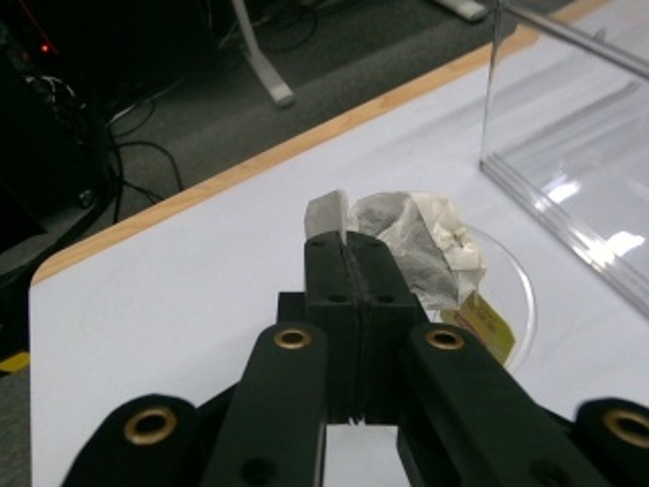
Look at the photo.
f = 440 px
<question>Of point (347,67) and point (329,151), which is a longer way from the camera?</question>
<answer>Point (347,67).</answer>
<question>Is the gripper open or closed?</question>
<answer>Closed, or nearly so</answer>
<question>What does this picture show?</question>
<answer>A black gripper reaches over a white table with a wooden edge, in front of a crumpled whitish packet with a yellow tag on a clear round dish, with a clear plastic box to the right.</answer>
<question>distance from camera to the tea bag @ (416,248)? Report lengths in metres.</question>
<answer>~0.124 meters.</answer>
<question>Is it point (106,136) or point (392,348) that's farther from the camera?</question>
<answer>Point (106,136).</answer>
